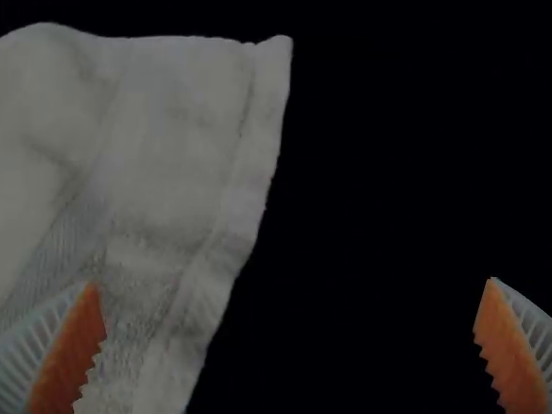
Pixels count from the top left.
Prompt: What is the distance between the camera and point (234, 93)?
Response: roughly 24.0 cm

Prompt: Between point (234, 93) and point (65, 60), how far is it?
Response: roughly 10.0 cm

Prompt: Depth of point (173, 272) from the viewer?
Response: roughly 20.6 cm

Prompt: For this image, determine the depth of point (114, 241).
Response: roughly 21.7 cm

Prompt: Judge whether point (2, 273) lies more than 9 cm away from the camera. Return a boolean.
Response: true

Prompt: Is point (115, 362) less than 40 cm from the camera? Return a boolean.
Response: true

